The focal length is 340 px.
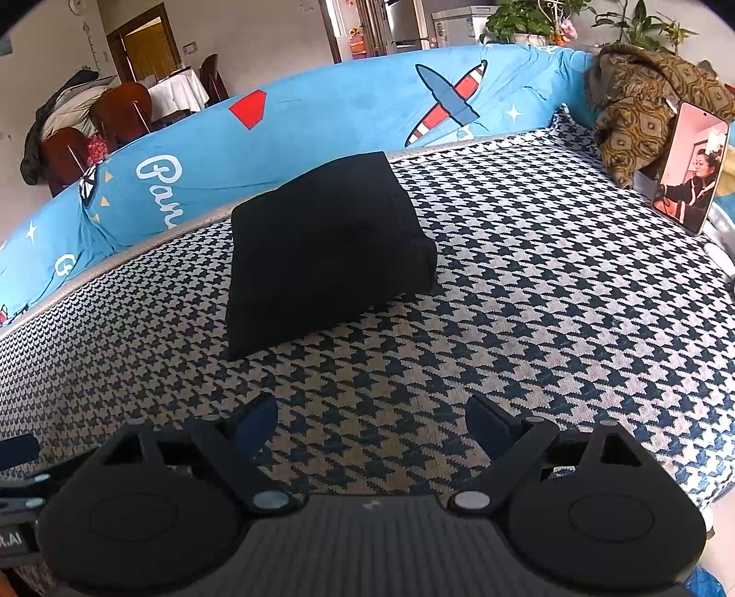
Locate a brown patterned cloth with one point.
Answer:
(643, 106)

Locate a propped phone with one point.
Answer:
(689,169)

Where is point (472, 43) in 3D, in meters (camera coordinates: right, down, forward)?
(0.522, -1.400, 1.264)

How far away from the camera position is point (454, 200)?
1.225 feet

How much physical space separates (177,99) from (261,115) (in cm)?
167.6

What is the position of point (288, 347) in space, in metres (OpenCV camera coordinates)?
(-0.069, 0.024, 0.285)

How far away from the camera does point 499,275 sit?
283mm

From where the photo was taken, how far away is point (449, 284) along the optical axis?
0.289 metres

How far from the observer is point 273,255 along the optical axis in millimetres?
322

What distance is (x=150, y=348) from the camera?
323mm

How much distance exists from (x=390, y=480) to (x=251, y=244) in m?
0.276

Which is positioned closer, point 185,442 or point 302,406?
point 185,442

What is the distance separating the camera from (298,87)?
16.91 inches

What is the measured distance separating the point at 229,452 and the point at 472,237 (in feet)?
1.006

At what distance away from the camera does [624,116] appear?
27.8cm

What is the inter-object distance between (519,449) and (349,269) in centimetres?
22.2

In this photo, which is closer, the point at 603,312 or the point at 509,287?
the point at 603,312

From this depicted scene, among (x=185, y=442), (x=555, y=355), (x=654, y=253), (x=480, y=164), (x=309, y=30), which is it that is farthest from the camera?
(x=309, y=30)

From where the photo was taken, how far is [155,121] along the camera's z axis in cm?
137.1
